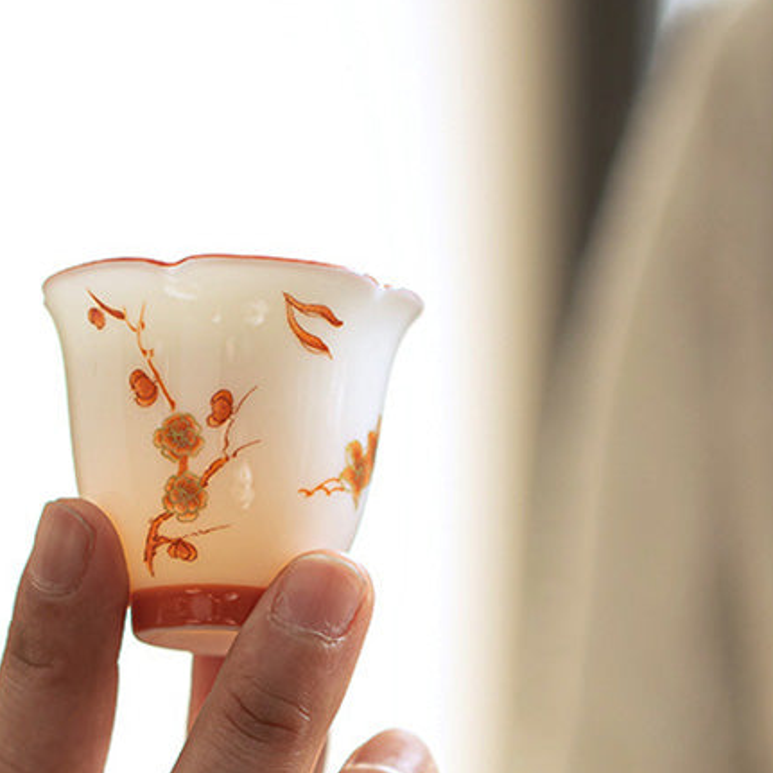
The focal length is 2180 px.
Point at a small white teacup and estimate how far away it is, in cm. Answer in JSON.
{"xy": [223, 420], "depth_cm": 30.2}
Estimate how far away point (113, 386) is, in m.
0.306
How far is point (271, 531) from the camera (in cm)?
30.6
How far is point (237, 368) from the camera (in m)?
0.300
